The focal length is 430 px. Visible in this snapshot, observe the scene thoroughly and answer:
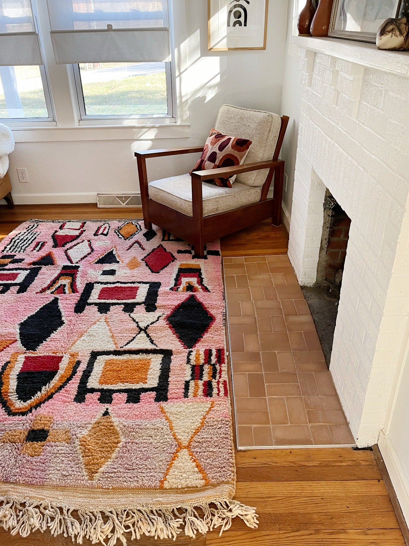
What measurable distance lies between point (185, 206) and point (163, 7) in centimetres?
161

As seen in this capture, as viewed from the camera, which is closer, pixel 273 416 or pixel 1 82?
pixel 273 416

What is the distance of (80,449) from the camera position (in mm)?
1645

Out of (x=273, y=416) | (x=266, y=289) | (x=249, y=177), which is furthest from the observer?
(x=249, y=177)

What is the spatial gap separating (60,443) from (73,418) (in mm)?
119

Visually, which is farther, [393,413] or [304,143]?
[304,143]

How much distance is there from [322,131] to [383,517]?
1.66m

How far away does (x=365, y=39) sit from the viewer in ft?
5.21

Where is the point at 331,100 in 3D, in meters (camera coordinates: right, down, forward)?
(0.57, -0.77, 1.90)

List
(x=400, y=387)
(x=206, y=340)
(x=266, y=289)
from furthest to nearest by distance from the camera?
(x=266, y=289), (x=206, y=340), (x=400, y=387)

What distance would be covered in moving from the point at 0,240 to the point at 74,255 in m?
0.69

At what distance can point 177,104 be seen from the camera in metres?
3.56

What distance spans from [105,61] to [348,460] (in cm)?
318

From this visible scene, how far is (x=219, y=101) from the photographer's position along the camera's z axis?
11.7 feet

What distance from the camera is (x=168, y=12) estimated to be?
3258mm

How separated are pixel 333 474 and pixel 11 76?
370 centimetres

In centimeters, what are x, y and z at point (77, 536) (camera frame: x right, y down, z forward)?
(-41, 85, 140)

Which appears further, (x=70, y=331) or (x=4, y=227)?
(x=4, y=227)

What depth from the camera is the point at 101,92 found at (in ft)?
11.9

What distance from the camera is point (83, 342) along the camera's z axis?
2194 mm

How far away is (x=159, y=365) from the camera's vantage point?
2.04 m

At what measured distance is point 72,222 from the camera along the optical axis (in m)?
3.54

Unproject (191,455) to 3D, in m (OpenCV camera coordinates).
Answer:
(-0.05, 0.68, 1.61)
